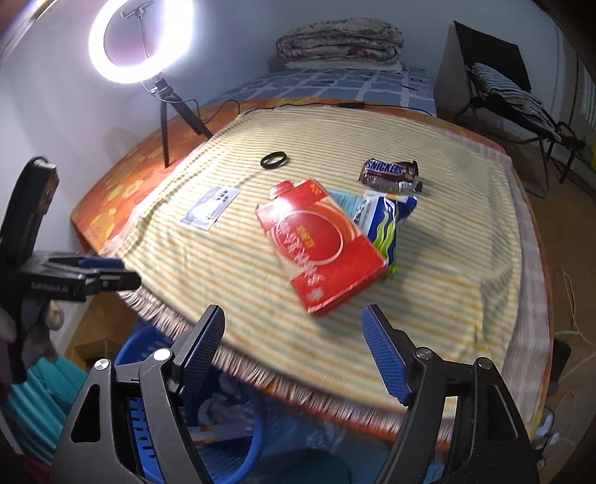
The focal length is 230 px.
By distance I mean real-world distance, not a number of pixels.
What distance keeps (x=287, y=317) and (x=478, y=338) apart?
18.5 cm

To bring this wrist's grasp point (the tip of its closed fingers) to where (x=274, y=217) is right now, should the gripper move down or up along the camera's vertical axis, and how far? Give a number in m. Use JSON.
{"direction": "up", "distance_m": 0.068}

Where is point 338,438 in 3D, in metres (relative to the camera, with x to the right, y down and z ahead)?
(0.088, 0.375, 0.327)

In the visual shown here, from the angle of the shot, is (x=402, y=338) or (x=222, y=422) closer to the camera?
(x=402, y=338)

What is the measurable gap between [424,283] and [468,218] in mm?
124

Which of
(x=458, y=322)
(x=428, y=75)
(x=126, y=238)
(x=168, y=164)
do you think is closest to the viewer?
(x=458, y=322)

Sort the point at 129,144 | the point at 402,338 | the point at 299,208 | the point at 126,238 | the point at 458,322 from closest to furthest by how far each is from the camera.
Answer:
the point at 402,338
the point at 458,322
the point at 299,208
the point at 126,238
the point at 129,144

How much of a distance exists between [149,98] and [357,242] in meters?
0.986

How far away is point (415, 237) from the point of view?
22.3 cm

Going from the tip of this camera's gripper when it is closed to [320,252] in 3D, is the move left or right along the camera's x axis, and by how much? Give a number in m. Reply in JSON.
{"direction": "right", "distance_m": 0.022}

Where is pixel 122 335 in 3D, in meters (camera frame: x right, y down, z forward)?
(-0.540, 0.278, 0.535)

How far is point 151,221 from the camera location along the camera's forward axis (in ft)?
1.003

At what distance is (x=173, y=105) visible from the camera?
0.391 meters

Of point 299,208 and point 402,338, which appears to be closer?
point 402,338

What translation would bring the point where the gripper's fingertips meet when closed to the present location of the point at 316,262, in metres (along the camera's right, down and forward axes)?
(0.019, -0.023, 0.070)

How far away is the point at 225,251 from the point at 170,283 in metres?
0.078

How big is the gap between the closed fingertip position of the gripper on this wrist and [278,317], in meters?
0.076

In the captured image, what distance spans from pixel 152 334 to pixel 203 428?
9.11 inches

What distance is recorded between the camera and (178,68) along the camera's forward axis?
27.28 inches

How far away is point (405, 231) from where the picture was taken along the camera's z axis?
230 millimetres

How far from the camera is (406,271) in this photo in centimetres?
20.2

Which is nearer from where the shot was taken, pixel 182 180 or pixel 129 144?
pixel 182 180

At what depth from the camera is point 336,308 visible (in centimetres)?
19.5

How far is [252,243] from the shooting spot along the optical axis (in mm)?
249

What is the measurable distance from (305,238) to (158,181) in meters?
0.378

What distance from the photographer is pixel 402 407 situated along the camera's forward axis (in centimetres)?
13.4

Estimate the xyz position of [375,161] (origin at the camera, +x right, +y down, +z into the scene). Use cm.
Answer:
(10.7, -11.3, 27.1)
